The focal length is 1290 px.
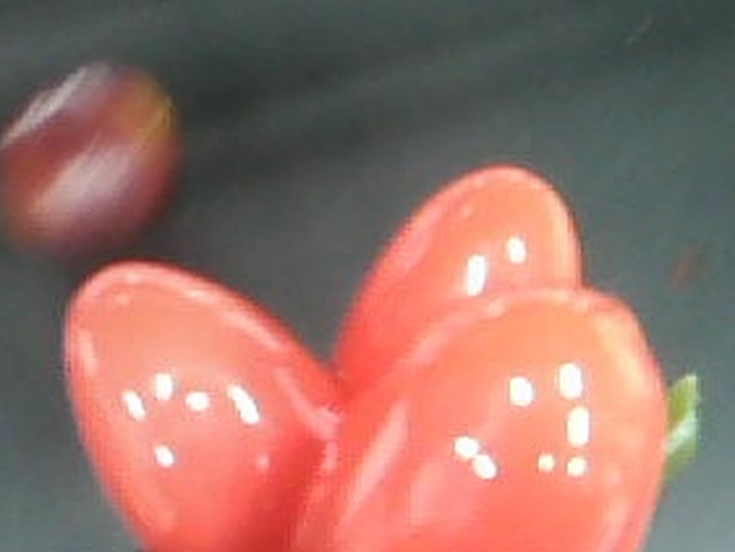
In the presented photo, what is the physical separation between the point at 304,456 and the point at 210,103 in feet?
1.51

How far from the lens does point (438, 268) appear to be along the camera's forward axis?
98 millimetres

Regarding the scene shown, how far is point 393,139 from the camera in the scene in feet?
1.73

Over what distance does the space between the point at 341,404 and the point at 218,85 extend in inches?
18.30

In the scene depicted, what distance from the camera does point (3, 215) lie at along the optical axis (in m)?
0.51

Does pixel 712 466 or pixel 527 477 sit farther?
pixel 712 466

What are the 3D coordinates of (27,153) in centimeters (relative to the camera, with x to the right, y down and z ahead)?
(-12.3, -4.4, 46.7)

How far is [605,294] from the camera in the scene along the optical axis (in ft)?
1.60

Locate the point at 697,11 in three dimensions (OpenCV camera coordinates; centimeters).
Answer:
(14.4, -11.6, 56.3)

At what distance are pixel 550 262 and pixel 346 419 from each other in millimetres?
24

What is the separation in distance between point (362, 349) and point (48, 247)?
1.345 ft

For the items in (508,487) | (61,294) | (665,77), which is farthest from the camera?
(665,77)

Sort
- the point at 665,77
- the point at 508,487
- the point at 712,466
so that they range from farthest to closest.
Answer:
the point at 665,77 → the point at 712,466 → the point at 508,487

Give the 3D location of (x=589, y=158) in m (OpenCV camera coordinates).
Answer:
(0.090, -0.048, 0.522)

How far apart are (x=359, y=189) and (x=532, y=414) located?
440 mm

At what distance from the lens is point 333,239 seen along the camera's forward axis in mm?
501

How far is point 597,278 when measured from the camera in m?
0.49

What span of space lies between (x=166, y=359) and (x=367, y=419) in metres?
0.02

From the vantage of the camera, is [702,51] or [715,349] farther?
[702,51]

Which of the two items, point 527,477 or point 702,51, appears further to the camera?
point 702,51

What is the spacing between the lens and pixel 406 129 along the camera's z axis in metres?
0.53

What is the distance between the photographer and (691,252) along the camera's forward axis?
497mm

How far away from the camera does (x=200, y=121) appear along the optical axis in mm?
533
